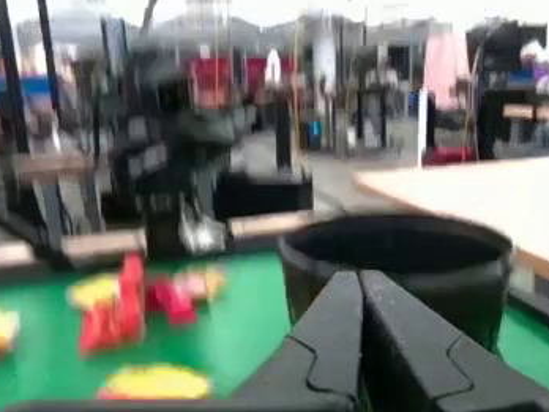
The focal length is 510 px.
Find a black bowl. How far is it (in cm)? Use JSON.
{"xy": [399, 256], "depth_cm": 46.6}
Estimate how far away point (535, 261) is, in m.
0.665
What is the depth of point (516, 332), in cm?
51.6
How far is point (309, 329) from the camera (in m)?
0.078
